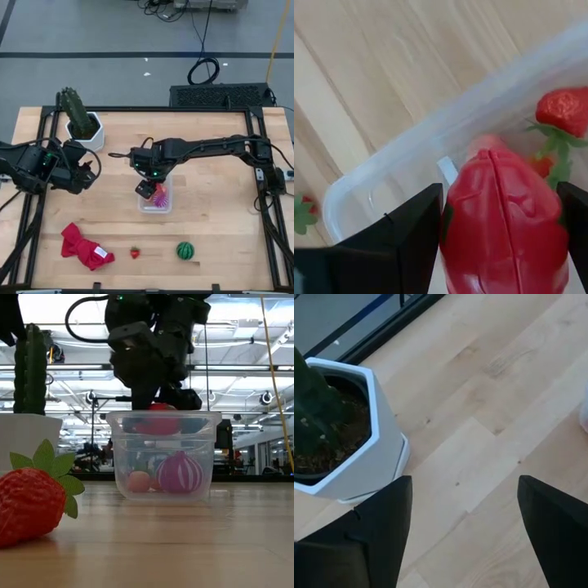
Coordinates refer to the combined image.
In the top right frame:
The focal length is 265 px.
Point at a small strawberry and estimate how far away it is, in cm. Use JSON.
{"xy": [564, 109], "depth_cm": 14.0}
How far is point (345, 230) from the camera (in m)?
0.258
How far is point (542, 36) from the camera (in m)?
0.163
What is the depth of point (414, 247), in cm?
7.0
